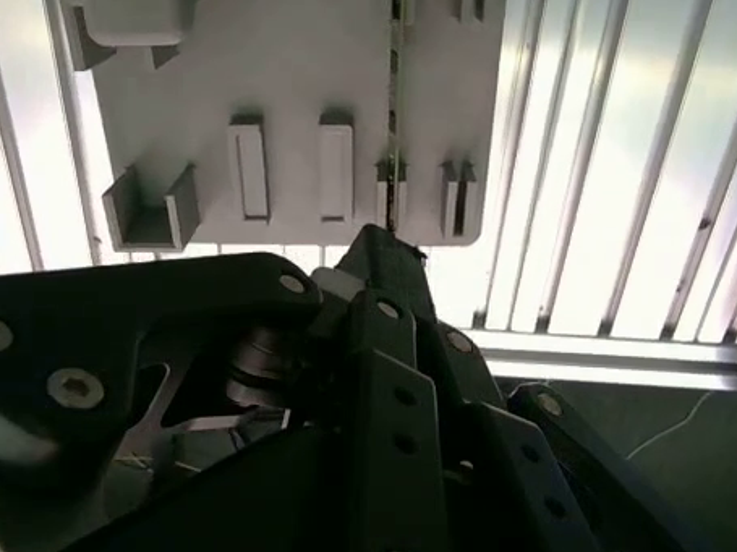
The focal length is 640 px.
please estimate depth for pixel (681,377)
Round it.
roughly 42 cm
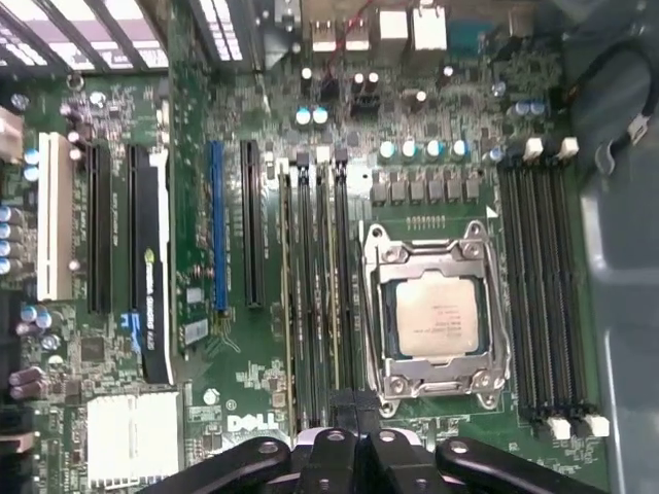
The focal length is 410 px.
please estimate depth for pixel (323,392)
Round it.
roughly 22 cm
